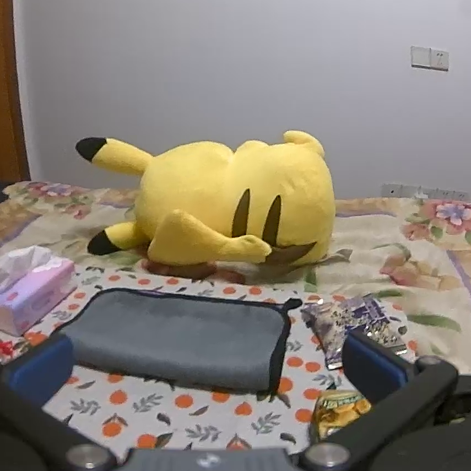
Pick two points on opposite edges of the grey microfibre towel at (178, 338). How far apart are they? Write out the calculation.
Actual size ≈ 29.8 cm
Edge pixels: (61, 331), (285, 346)
Apparent size = √((285 - 61)² + (346 - 331)²) = 225 px
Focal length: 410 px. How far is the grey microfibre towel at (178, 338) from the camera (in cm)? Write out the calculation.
Depth = focal length × actual size / apparent size = 410 × 29.8 / 225 = 54.3 cm
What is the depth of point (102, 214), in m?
1.045
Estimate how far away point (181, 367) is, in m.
0.469
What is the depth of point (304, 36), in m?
1.515
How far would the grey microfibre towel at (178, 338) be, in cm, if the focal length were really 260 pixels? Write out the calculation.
Depth = focal length × actual size / apparent size = 260 × 29.8 / 225 = 34.4 cm
